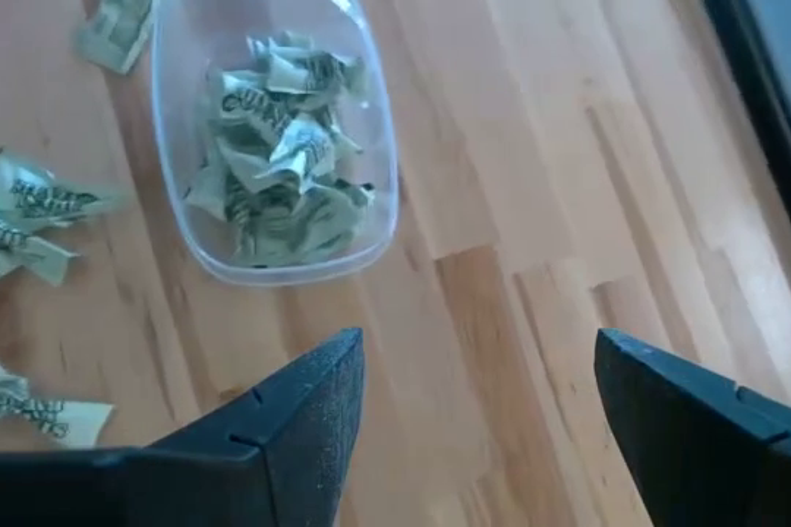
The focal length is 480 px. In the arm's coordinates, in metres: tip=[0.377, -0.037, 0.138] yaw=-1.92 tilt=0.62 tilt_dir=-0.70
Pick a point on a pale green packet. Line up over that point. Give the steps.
Pale green packet: at (34, 199)
Going straight down, the gripper lands at: (393, 359)
Error right in the image ≈ -0.162 m
Error up in the image ≈ 0.065 m
Image right, in the arm's axes = (cos(yaw), sin(yaw)) = (cos(-1.92), sin(-1.92)) = (-0.342, -0.940)
Image up, in the arm's axes = (-sin(yaw), cos(yaw)) = (0.940, -0.342)
Move = error right × image right + error up × image up = -0.162 × (-0.342, -0.940) + 0.065 × (0.940, -0.342) = (0.117, 0.130) m
New position = tip + move = (0.377, -0.037) + (0.117, 0.130) = (0.494, 0.093) m
Length of the move = √(0.117² + 0.130²) = 0.175 m
Lined up to begin with (within 0.02 m)? 0.175 ≥ 0.02, so no
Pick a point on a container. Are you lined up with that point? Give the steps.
Container: at (204, 28)
Going straight down, the gripper lands at: (393, 359)
Error right in the image ≈ -0.108 m
Error up in the image ≈ 0.170 m
Image right, in the arm's axes = (cos(yaw), sin(yaw)) = (cos(-1.92), sin(-1.92)) = (-0.342, -0.940)
Image up, in the arm's axes = (-sin(yaw), cos(yaw)) = (0.940, -0.342)
Move = error right × image right + error up × image up = -0.108 × (-0.342, -0.940) + 0.170 × (0.940, -0.342) = (0.197, 0.043) m
New position = tip + move = (0.377, -0.037) + (0.197, 0.043) = (0.574, 0.006) m
Length of the move = √(0.197² + 0.043²) = 0.202 m
Lined up (within 0.02 m)? 0.202 ≥ 0.02, so no
